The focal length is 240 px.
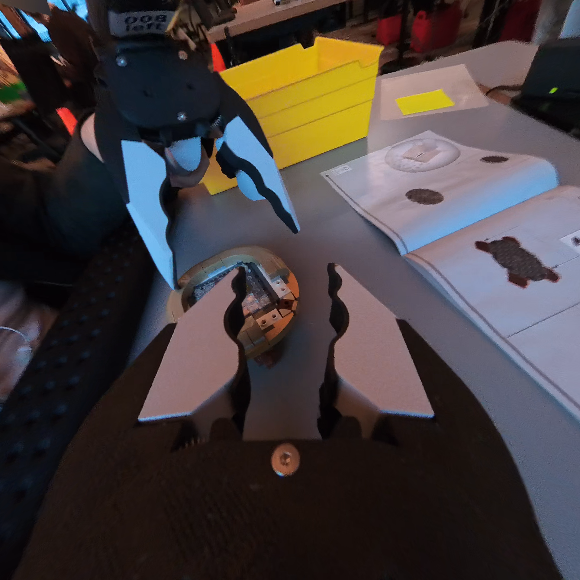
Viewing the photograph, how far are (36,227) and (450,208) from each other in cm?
49.1

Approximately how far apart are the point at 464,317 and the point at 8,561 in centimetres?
31.6

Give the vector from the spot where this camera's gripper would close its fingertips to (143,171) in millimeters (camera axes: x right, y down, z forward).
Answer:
(-97, -67, 11)

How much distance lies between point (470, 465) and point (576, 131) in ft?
1.520

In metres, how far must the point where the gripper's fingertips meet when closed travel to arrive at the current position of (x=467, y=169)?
0.266

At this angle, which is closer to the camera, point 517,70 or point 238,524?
point 238,524

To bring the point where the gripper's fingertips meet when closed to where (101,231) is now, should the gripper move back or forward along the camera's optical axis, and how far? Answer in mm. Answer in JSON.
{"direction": "forward", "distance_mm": 174}

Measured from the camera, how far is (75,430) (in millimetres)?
173

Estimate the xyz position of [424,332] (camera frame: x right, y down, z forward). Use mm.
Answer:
(100, 32, 181)

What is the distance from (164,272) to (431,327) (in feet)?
0.663

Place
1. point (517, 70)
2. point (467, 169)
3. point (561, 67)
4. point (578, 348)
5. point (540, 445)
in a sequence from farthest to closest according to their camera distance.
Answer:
point (517, 70), point (561, 67), point (467, 169), point (578, 348), point (540, 445)

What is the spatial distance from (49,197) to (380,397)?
1.425 feet

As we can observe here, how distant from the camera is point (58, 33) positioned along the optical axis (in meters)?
2.057

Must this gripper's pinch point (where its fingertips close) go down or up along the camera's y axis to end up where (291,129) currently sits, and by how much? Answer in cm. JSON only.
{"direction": "up", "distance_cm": 21.0}

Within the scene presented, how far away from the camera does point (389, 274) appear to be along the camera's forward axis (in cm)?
22.0

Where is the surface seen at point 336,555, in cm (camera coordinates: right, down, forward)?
(0.7, 4.2, 3.9)

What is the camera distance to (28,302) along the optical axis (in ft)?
1.013

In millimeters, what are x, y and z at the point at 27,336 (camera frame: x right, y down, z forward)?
(-299, 53, 277)

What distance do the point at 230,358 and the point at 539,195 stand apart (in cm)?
32.6

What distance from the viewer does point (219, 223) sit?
327mm

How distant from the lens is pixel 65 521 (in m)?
0.045

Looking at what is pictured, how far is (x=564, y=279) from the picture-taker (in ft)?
0.593

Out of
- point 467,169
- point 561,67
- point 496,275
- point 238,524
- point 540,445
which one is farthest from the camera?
point 561,67

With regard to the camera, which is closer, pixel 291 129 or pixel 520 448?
pixel 520 448

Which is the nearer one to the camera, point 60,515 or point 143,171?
point 60,515

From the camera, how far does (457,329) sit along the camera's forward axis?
0.177 metres

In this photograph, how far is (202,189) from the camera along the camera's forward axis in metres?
0.399
